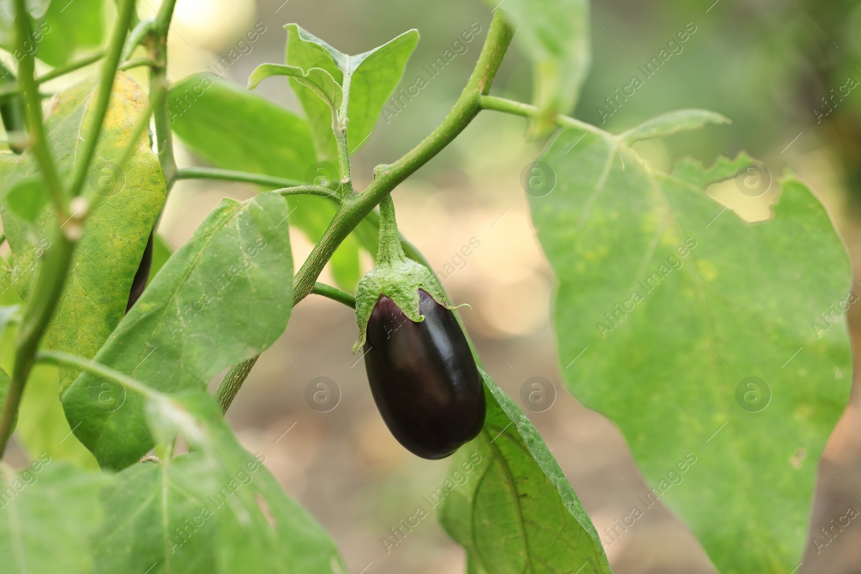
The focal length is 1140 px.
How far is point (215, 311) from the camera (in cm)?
42.2
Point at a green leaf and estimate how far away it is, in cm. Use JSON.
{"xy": [191, 324], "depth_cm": 42.2}
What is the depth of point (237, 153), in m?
0.671
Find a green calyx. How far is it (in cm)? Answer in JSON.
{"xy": [394, 278], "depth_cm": 51.6}
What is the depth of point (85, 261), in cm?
44.0
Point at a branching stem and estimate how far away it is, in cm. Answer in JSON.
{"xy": [401, 169], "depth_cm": 44.2}
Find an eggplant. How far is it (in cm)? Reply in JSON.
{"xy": [423, 377], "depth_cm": 49.4}
